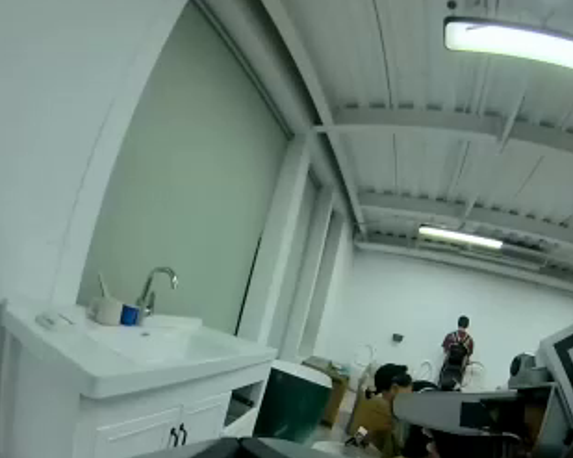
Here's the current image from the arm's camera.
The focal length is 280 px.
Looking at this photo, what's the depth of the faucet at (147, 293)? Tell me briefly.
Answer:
The faucet at (147, 293) sits 101 cm from the camera.
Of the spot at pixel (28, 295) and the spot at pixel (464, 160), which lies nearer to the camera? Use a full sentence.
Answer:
Of the spot at pixel (28, 295) and the spot at pixel (464, 160), nearest the camera position is the spot at pixel (28, 295).
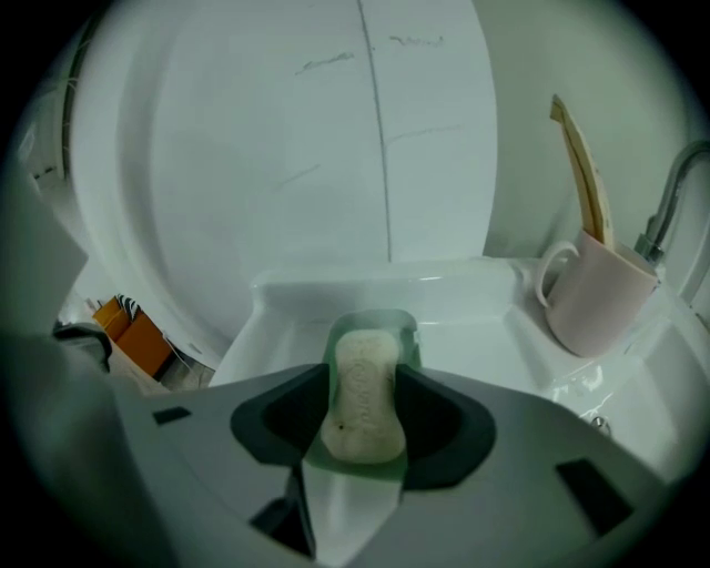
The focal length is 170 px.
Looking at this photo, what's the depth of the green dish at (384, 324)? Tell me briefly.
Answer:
The green dish at (384, 324) sits 14 cm from the camera.
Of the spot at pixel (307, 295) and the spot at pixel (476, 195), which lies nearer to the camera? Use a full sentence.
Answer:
Of the spot at pixel (307, 295) and the spot at pixel (476, 195), nearest the camera position is the spot at pixel (476, 195).
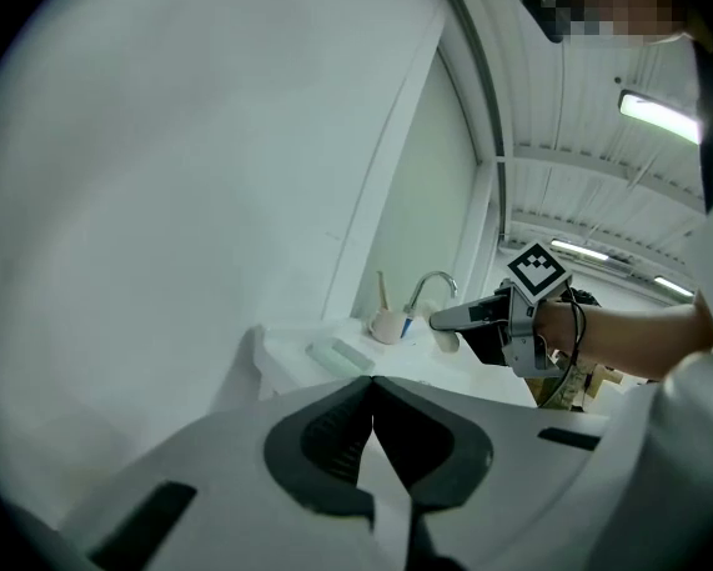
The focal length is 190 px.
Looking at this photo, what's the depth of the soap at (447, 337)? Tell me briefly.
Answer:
The soap at (447, 337) sits 25 cm from the camera.
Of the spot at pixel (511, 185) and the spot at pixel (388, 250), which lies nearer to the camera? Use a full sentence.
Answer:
Of the spot at pixel (511, 185) and the spot at pixel (388, 250), nearest the camera position is the spot at pixel (388, 250).
